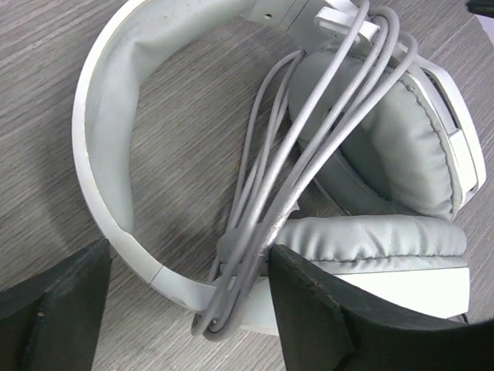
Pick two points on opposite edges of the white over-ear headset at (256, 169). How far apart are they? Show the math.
Actual span ≈ 17.8 cm
Opposite edges: (76, 169), (484, 169)
Span in pixels = 484 − 76 = 408 px
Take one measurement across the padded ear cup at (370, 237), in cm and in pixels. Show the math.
Actual span ≈ 2.4 cm
Opposite edges: (369, 215), (372, 271)
Span in pixels = √((372 − 369)² + (271 − 215)²) = 56 px
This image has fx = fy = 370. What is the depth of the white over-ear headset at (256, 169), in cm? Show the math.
Distance from the camera = focal length × actual span ÷ span in pixels = 370 × 17.8 ÷ 408 = 16.1 cm
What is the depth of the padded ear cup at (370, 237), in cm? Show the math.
Distance from the camera = focal length × actual span ÷ span in pixels = 370 × 2.4 ÷ 56 = 15.9 cm
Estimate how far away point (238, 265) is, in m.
0.147
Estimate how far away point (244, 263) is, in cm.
14.3
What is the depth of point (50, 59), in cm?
19.3
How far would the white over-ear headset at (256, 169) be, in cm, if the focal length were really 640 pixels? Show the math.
Distance from the camera = focal length × actual span ÷ span in pixels = 640 × 17.8 ÷ 408 = 27.9 cm
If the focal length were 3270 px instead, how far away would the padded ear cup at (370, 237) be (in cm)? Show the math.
Distance from the camera = focal length × actual span ÷ span in pixels = 3270 × 2.4 ÷ 56 = 140.1 cm
